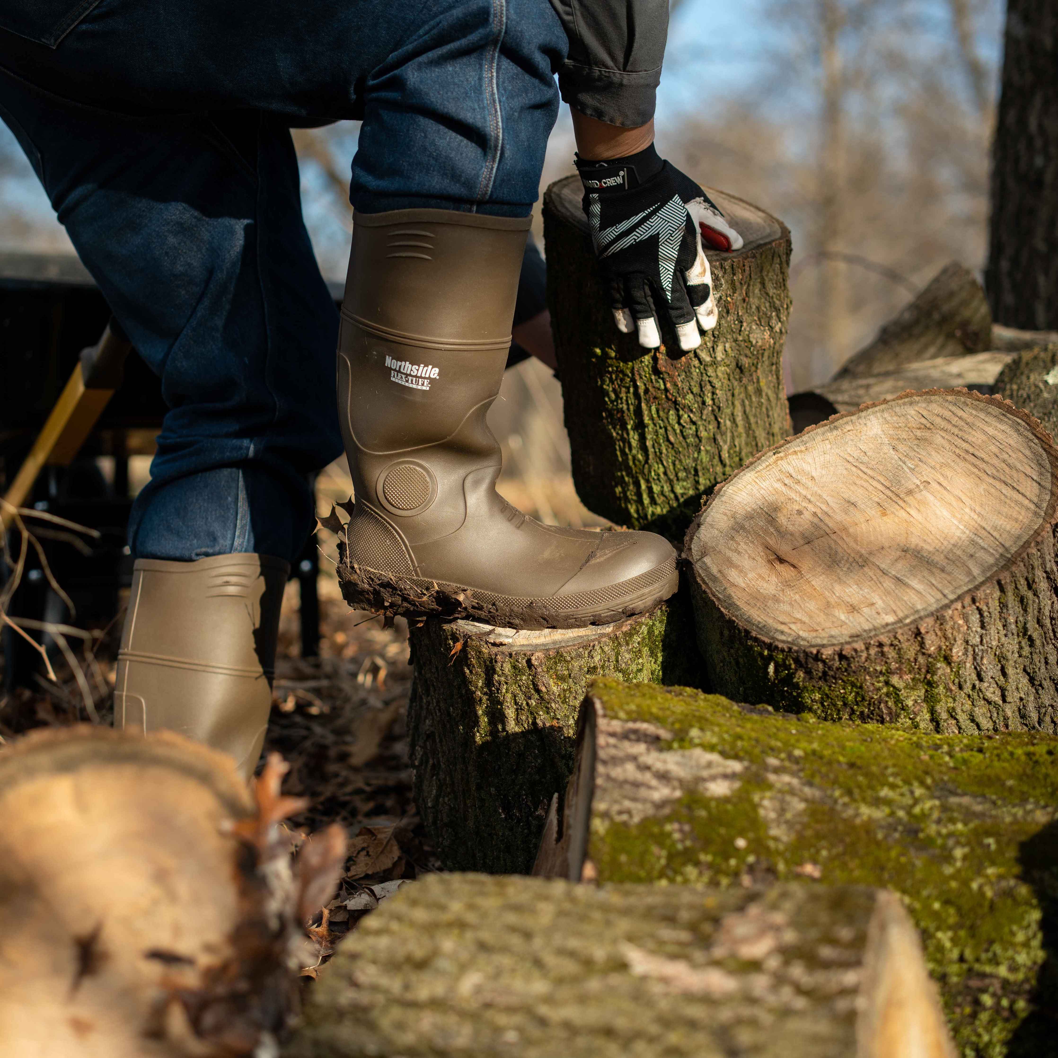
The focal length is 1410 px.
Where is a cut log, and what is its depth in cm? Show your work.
Pixel: (668, 386)
Endpoints: (655, 529), (709, 193)
Span in pixels = sqrt((709 - 655)^2 + (529 - 193)^2) = 340 px
Actual span: about 35.5 cm
Depth = focal length * actual span / span in pixels = 1410 * 35.5 / 340 = 147.2 cm
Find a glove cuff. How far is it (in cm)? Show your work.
Pixel: (619, 171)
Endpoints: (581, 179), (663, 163)
Span in pixels = sqrt((663 - 581)^2 + (179 - 163)^2) = 84 px
Actual span: about 7.8 cm
Depth = focal length * actual span / span in pixels = 1410 * 7.8 / 84 = 130.9 cm
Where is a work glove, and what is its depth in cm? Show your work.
Pixel: (655, 243)
Endpoints: (625, 159), (689, 349)
Span in pixels = sqrt((689 - 625)^2 + (349 - 159)^2) = 200 px
Actual span: about 19.0 cm
Depth = focal length * actual span / span in pixels = 1410 * 19.0 / 200 = 133.9 cm
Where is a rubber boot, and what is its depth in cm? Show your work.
Pixel: (452, 444)
Endpoints: (376, 216), (522, 625)
Span in pixels = sqrt((522 - 376)^2 + (625 - 216)^2) = 434 px
Actual span: about 38.9 cm
Depth = focal length * actual span / span in pixels = 1410 * 38.9 / 434 = 126.4 cm
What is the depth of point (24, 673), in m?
1.904
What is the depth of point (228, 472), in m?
1.295
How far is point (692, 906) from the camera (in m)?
0.895
